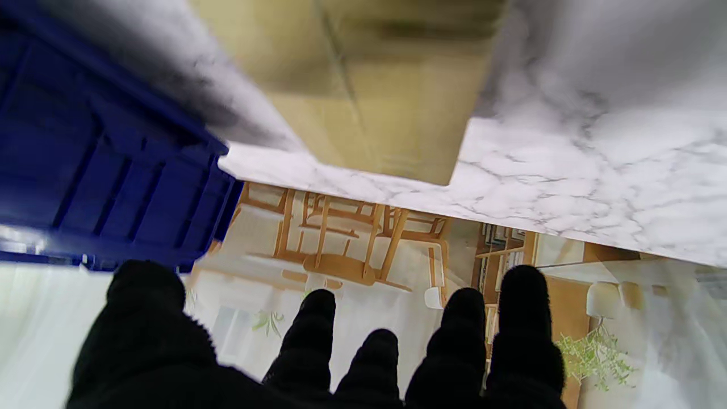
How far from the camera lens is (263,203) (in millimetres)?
805

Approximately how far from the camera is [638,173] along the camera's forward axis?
7.89 inches

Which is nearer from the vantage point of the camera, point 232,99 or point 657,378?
point 232,99

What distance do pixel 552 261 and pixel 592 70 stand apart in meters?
0.70

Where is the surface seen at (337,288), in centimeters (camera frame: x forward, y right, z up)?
(72.5, -4.7, -16.6)

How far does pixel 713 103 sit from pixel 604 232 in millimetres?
250

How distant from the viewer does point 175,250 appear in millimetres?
259

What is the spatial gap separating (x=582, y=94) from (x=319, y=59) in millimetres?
127

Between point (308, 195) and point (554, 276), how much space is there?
610 millimetres

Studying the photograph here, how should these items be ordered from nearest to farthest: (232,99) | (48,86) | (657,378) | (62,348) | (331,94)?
(331,94) < (48,86) < (232,99) < (657,378) < (62,348)

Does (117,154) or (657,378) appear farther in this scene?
(657,378)

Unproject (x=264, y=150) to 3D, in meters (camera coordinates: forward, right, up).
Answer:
(0.345, -0.103, 0.075)

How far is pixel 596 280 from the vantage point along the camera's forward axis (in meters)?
0.69

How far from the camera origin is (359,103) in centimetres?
11.4

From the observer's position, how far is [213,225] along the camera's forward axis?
29.2 cm

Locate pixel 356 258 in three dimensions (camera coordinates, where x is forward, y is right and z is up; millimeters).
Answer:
(758, 0, -101)

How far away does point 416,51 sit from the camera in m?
0.08

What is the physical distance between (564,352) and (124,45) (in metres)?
0.86

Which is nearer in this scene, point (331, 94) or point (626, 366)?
point (331, 94)

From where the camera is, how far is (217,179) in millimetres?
285

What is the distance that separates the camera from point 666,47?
10.9 cm

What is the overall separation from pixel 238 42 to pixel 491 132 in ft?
0.52

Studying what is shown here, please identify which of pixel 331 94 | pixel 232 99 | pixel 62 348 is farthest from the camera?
pixel 62 348
